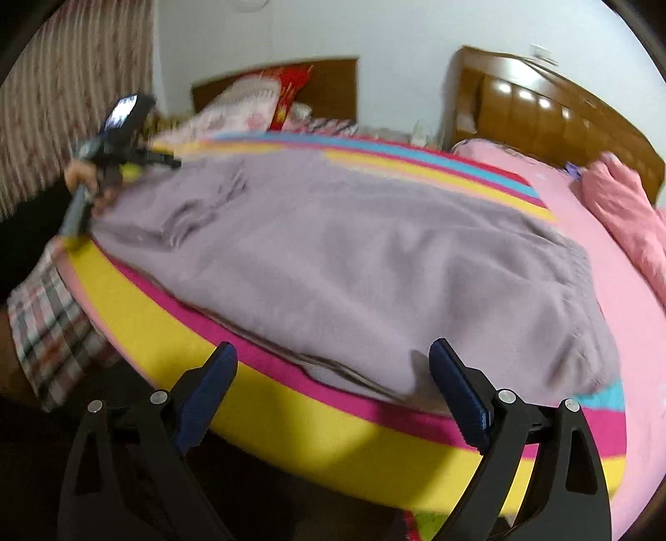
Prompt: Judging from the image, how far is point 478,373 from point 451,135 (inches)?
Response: That's roughly 64.9 in.

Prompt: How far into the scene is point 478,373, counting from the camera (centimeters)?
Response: I'd say 8.1 cm.

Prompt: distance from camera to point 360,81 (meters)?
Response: It's about 1.276 m away.

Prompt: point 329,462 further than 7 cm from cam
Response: yes

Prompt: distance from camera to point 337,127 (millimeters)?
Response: I'd say 1333 mm.

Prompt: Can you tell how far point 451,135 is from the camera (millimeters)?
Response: I'd say 1292 mm.

